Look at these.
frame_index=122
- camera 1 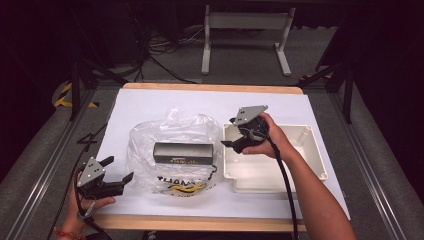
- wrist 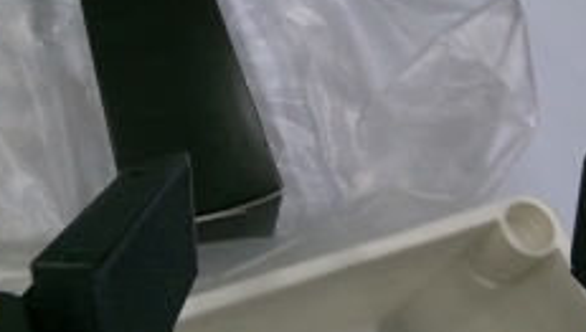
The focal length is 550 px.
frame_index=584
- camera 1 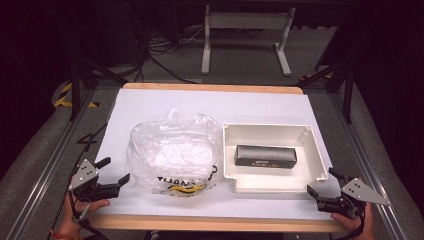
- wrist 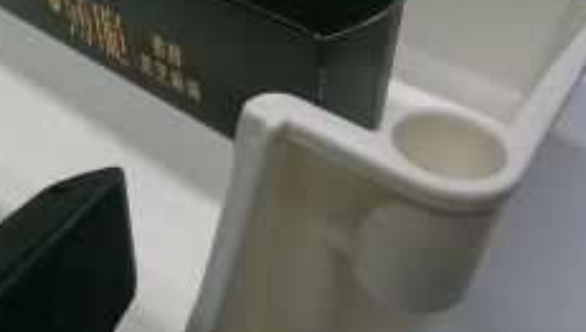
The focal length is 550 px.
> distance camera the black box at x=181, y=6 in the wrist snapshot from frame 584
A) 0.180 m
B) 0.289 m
A) 0.180 m
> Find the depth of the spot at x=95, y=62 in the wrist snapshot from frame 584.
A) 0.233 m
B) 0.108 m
A) 0.233 m
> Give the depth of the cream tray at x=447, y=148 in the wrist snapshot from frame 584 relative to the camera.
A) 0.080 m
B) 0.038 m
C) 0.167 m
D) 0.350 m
A) 0.080 m
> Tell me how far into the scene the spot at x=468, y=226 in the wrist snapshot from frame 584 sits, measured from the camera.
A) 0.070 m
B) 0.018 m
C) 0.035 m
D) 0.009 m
A) 0.070 m
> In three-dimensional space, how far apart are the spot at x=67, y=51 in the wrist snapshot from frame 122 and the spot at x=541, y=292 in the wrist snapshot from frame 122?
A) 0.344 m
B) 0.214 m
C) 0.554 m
B) 0.214 m
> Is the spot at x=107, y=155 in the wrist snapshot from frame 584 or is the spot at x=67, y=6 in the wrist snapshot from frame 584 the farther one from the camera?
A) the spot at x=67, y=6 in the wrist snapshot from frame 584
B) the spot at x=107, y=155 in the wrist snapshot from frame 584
A) the spot at x=67, y=6 in the wrist snapshot from frame 584
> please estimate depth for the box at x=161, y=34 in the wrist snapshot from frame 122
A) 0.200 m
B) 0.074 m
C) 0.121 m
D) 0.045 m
A) 0.200 m
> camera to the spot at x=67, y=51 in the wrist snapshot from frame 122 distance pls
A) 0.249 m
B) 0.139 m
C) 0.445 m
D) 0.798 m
A) 0.249 m
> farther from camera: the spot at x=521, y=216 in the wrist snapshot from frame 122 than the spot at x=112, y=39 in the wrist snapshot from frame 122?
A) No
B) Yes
A) No
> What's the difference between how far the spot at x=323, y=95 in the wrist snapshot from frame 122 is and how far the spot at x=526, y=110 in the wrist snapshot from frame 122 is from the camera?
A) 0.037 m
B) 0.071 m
B) 0.071 m
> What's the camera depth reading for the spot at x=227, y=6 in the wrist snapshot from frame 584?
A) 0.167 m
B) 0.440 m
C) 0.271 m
A) 0.167 m
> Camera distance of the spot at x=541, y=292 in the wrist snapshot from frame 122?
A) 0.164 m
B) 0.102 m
A) 0.164 m
